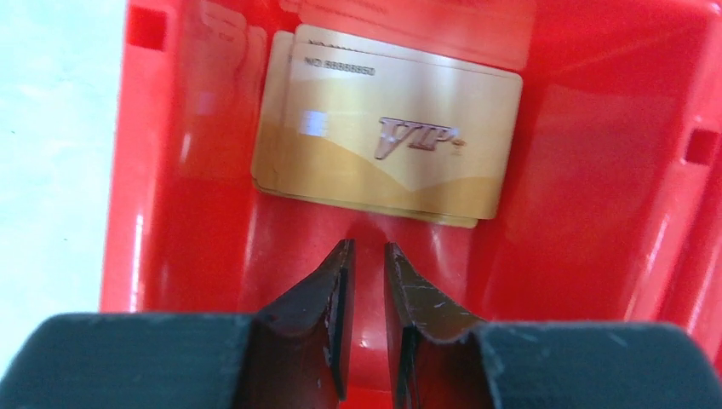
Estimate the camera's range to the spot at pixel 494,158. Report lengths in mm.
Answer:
137
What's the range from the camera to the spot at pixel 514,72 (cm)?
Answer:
13.3
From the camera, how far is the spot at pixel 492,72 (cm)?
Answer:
13.1
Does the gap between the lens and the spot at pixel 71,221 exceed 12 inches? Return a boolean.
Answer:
false
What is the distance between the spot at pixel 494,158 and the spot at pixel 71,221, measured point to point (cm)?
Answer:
16.8
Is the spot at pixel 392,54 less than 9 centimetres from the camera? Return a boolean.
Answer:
false
